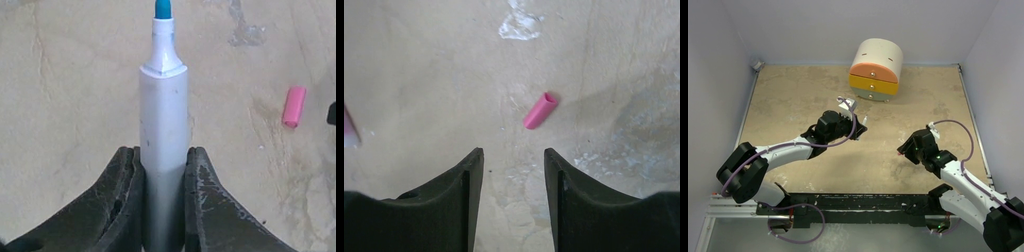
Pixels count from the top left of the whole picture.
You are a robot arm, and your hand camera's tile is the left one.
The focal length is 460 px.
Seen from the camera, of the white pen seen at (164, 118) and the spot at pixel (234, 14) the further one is the spot at pixel (234, 14).
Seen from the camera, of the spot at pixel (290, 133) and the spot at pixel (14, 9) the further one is the spot at pixel (290, 133).
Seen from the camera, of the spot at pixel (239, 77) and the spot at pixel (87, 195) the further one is the spot at pixel (239, 77).
